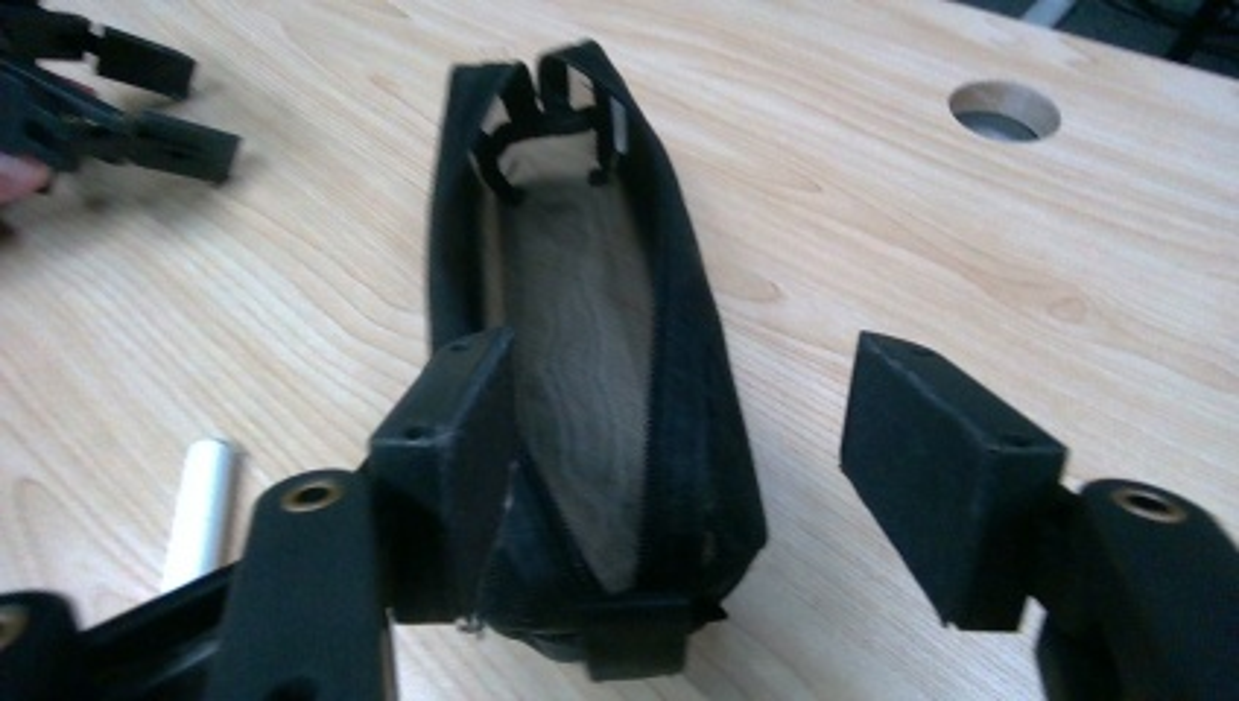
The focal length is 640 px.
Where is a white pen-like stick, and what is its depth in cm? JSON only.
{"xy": [200, 521], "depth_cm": 19.7}
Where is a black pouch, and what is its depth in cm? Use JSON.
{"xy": [565, 258], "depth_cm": 26.0}
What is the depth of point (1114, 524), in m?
0.063
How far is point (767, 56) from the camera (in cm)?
34.4
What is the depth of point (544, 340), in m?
0.237
